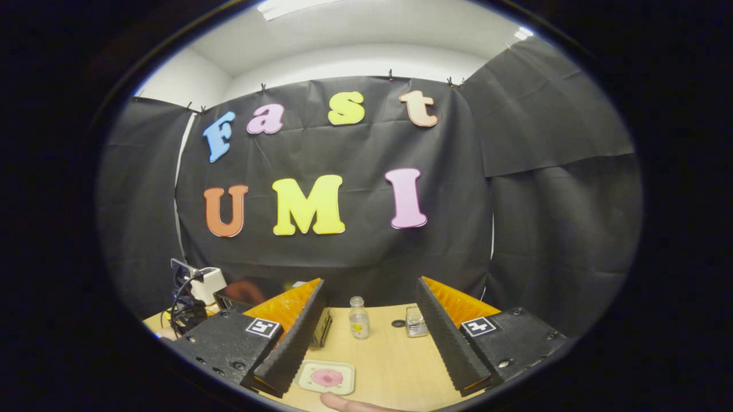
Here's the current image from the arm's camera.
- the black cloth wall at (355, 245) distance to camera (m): 0.804
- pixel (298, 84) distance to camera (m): 0.818
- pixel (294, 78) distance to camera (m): 0.832
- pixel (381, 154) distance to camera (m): 0.824
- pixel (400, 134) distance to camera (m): 0.829
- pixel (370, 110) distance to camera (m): 0.838
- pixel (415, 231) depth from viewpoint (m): 0.809
